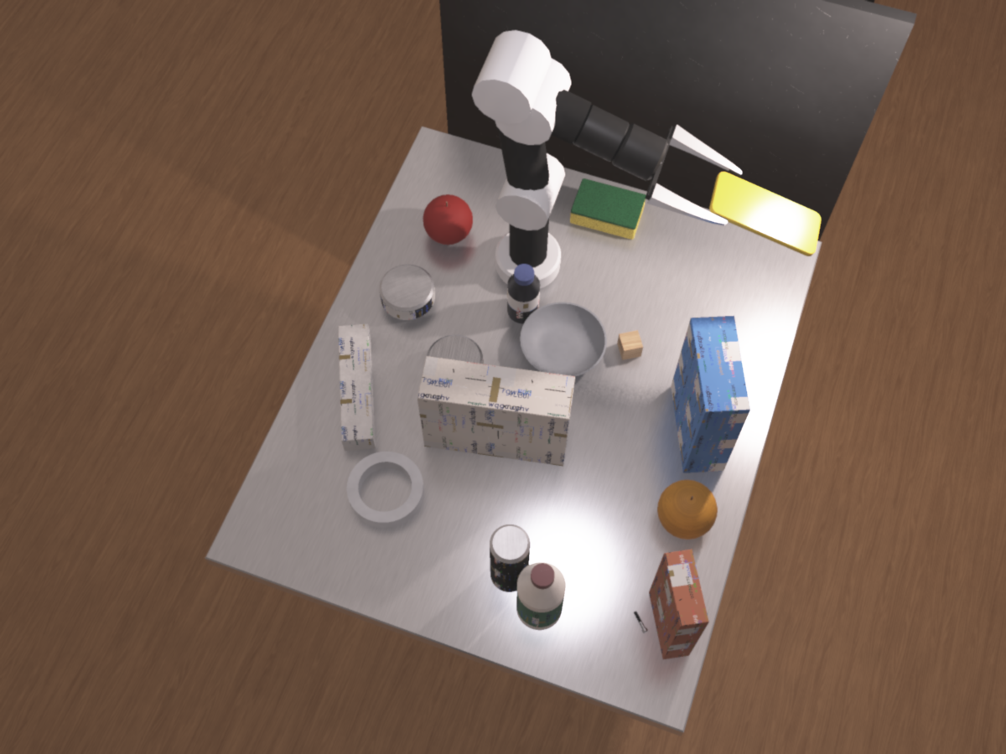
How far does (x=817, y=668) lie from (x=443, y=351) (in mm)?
1234

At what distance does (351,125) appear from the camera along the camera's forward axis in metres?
3.10

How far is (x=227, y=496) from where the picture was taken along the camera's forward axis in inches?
102.68

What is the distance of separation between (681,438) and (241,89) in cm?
199.7

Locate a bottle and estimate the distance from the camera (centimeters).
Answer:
(522, 293), 170.1 centimeters

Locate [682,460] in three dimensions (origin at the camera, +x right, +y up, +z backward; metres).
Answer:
(0.260, -0.120, -1.655)

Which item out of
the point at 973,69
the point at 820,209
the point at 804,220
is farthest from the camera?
the point at 973,69

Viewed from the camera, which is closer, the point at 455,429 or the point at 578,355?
the point at 455,429

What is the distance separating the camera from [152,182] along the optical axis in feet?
9.88

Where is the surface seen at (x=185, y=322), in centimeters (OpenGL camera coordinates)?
(-78.1, 13.5, -281.8)

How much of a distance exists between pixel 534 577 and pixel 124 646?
4.473 feet

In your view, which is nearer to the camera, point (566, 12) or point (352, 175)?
point (566, 12)

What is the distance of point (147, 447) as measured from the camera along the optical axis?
266.3cm

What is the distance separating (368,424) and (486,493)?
0.20 m

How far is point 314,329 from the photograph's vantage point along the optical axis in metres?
2.81

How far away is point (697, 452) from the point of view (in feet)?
5.23

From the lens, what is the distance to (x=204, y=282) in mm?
2870

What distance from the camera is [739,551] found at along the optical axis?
2.55 metres

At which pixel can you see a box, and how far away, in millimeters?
(495,410), 1532 millimeters
